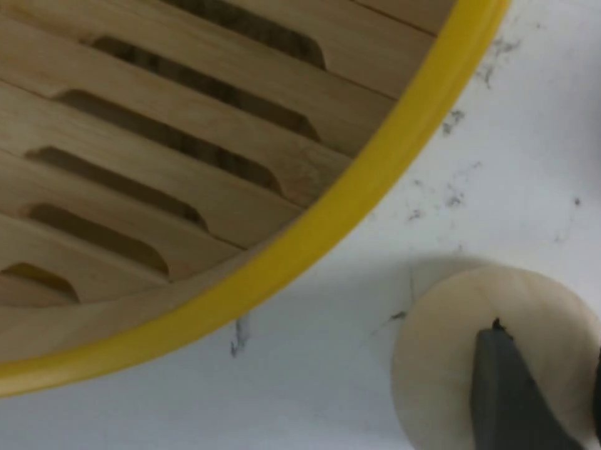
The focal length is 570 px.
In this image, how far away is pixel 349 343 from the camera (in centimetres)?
15.7

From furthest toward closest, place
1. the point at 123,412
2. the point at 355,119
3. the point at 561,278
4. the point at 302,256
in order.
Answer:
the point at 123,412, the point at 561,278, the point at 355,119, the point at 302,256

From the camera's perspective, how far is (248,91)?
0.121 meters

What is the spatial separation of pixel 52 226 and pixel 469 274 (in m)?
0.097

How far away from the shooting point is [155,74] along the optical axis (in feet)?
0.407

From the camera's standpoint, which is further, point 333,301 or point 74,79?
point 333,301

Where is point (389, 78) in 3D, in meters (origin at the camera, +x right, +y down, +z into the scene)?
(0.018, -0.029, 0.113)

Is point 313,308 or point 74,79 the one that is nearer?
point 74,79

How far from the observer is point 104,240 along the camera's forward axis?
5.18 inches

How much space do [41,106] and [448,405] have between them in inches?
4.48

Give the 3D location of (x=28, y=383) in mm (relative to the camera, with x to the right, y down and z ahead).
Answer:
(-48, 28, 103)

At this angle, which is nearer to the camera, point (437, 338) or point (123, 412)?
point (437, 338)

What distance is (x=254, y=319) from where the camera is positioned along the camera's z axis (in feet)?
0.528

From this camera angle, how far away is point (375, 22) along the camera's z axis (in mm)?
113

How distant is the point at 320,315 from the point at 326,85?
67 millimetres

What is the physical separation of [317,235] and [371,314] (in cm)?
7.3

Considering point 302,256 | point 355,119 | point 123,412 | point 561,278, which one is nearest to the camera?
point 302,256

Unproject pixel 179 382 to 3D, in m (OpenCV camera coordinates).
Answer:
(-0.036, 0.046, 0.169)

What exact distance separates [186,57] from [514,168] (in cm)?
8.2

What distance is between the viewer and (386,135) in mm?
80

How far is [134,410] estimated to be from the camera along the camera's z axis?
0.571ft

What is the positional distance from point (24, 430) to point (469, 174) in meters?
0.156

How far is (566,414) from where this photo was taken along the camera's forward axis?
0.400ft
